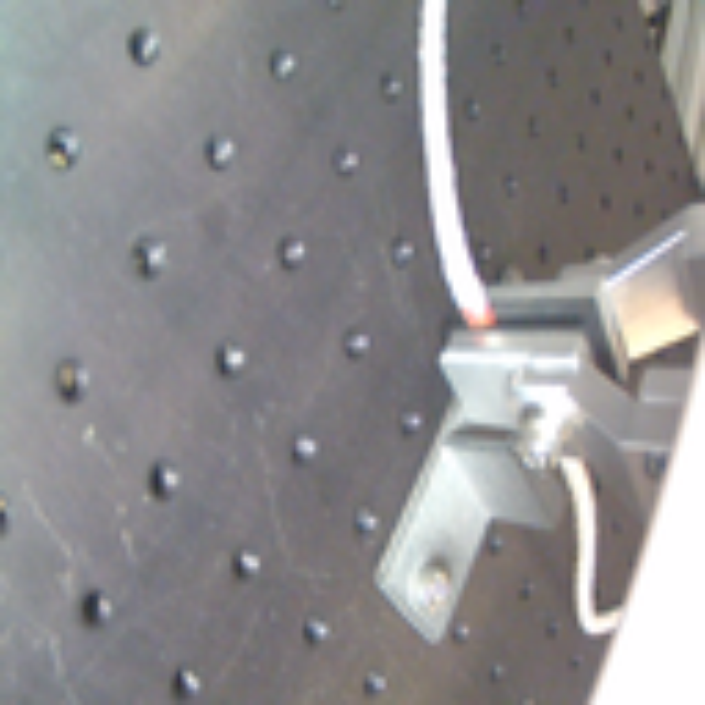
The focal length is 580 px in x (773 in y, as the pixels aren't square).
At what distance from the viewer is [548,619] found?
200mm

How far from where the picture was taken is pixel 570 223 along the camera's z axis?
21.0 cm

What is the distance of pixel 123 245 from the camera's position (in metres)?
0.11

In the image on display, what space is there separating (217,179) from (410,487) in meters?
0.08

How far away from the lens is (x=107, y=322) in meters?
0.11

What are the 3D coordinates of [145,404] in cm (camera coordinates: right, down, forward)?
(-4.1, 0.8, 11.4)

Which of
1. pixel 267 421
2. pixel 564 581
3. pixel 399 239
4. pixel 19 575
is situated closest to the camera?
pixel 19 575

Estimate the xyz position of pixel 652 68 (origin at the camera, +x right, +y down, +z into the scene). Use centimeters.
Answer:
(16.5, -11.4, 27.1)

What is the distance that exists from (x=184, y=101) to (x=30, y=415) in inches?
2.34

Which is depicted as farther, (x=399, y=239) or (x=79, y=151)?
(x=399, y=239)

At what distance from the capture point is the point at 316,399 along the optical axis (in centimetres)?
13.9

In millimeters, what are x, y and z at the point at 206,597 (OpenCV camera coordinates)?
(-31, 41, 121)

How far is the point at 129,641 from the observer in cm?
11.0

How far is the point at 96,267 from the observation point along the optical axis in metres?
0.11

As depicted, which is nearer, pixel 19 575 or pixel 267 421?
pixel 19 575

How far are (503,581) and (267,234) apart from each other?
117 mm

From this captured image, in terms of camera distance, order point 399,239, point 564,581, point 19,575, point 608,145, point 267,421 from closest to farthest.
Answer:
1. point 19,575
2. point 267,421
3. point 399,239
4. point 564,581
5. point 608,145

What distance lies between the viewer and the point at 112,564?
0.11m

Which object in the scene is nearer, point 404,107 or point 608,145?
point 404,107

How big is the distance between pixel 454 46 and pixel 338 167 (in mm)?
56

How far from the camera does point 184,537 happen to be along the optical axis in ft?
0.39
